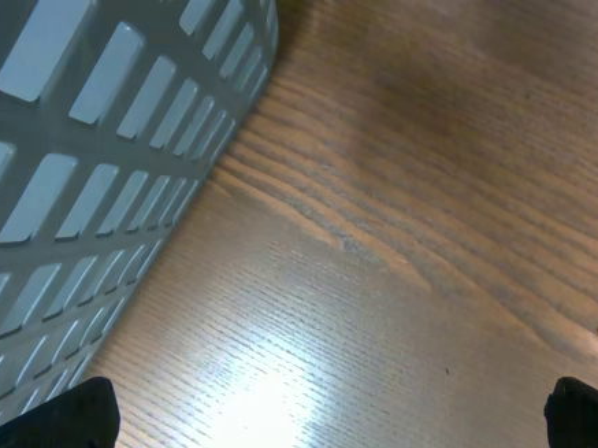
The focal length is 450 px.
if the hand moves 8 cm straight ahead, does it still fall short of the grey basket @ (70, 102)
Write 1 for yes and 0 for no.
0
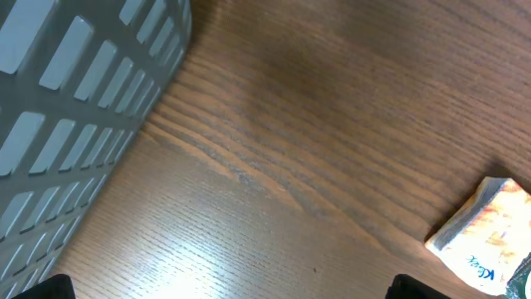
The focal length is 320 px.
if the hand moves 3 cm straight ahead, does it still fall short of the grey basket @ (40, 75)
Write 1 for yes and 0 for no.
1
